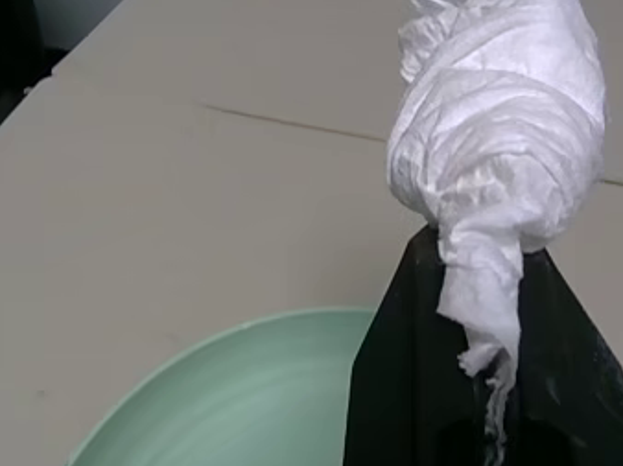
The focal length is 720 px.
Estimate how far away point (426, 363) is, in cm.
8.3
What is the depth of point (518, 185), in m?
0.098
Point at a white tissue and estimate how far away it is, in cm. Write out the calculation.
Pixel: (494, 153)
Edge pixels: (388, 163), (594, 179)
Apparent span = sqrt((594 - 388)^2 + (179 - 163)^2) = 207 px
Real span: about 3.2 cm
Distance = focal length * real span / apparent span = 720 * 3.2 / 207 = 11.1 cm
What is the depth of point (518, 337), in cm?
8.6
